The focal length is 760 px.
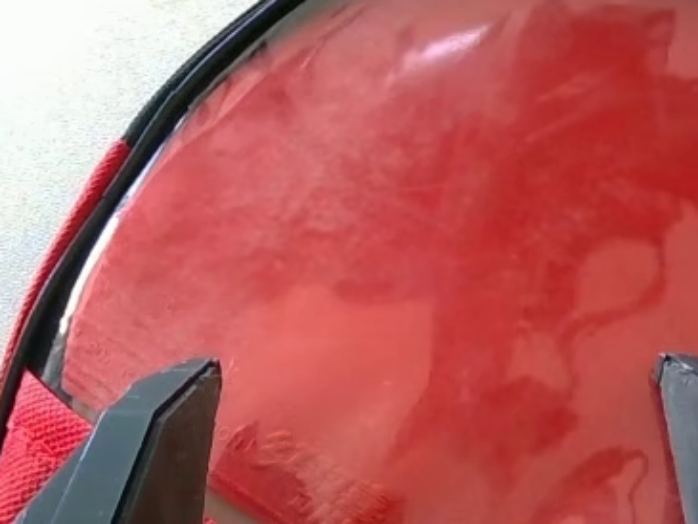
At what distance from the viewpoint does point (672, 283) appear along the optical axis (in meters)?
0.142

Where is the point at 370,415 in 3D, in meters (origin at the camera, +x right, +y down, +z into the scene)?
(0.004, 0.028, 0.137)

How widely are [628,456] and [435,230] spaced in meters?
0.057

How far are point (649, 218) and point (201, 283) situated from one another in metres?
0.090

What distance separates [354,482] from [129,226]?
0.233 ft

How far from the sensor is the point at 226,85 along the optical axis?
0.571 ft

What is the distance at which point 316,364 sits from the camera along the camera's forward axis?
0.142 meters

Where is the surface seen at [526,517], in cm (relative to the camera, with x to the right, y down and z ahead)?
(3.1, 4.4, 12.6)

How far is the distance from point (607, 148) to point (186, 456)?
106mm

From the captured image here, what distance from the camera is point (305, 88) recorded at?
0.171m

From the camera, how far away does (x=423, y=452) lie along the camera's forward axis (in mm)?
133

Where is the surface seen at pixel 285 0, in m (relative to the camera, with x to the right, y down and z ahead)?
(-0.014, -0.059, 0.177)

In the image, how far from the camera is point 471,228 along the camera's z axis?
15.2 centimetres

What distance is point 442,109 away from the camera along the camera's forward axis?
0.164 metres

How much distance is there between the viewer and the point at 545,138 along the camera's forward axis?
0.159 metres

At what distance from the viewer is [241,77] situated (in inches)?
6.87

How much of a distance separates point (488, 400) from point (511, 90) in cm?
6.8
